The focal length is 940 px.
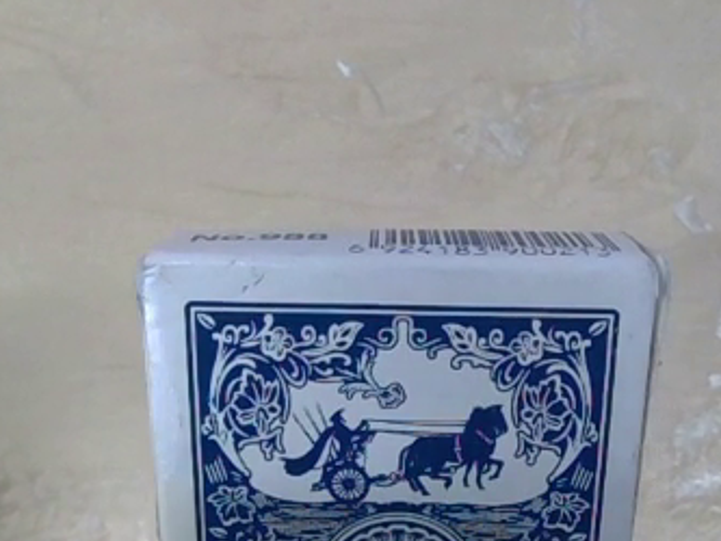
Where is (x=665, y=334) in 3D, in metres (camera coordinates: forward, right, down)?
(0.324, 0.107, 0.023)

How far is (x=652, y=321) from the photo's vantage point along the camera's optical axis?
0.116 m

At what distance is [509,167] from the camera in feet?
1.131

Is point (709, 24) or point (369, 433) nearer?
point (369, 433)

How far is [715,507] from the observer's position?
31.1 cm

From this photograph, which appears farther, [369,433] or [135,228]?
[135,228]

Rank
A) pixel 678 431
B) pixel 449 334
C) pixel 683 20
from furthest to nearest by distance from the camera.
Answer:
pixel 683 20, pixel 678 431, pixel 449 334

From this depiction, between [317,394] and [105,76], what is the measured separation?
29.5 cm

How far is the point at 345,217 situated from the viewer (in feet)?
1.164

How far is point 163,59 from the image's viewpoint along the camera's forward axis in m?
0.380

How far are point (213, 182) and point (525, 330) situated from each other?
0.872ft

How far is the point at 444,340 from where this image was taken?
0.385ft

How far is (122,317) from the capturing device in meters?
0.368

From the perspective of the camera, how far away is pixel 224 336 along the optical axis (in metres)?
0.119

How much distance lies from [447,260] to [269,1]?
0.280m

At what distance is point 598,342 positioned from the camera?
0.381 ft

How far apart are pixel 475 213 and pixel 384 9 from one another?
85 mm

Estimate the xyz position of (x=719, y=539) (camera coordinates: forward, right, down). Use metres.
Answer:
(0.309, 0.124, 0.093)

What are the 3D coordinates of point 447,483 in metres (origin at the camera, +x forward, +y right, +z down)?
(0.121, 0.011, 0.028)

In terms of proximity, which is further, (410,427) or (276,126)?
(276,126)

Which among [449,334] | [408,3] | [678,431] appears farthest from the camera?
[408,3]

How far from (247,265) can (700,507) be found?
0.249 metres
